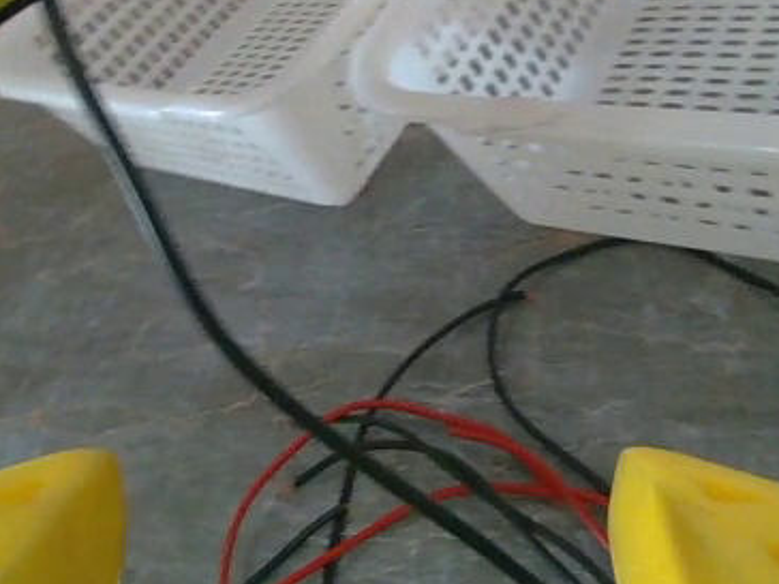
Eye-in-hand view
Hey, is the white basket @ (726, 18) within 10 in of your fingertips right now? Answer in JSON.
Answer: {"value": false}
